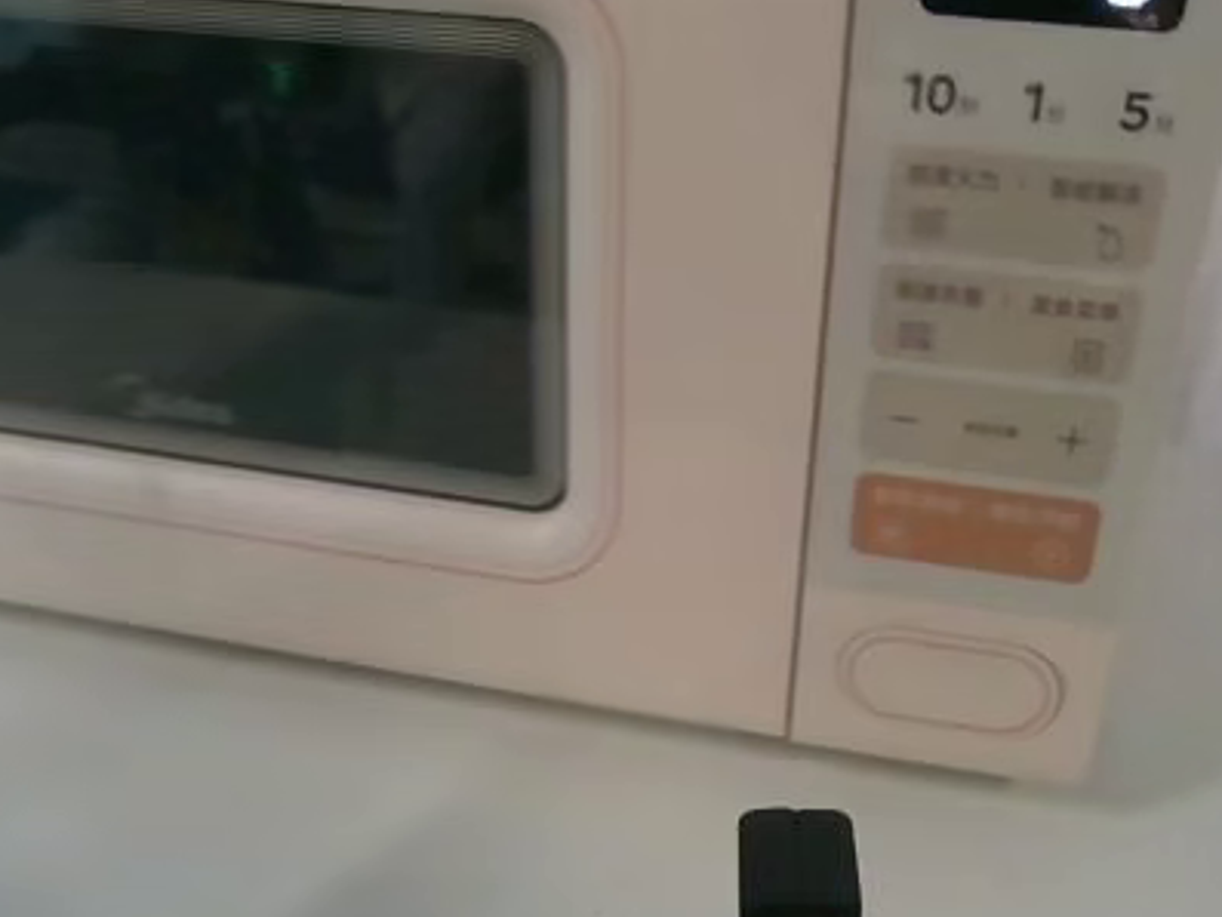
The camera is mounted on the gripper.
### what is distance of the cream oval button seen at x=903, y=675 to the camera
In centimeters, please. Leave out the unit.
31.5

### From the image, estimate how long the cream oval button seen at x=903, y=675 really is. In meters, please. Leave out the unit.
0.057

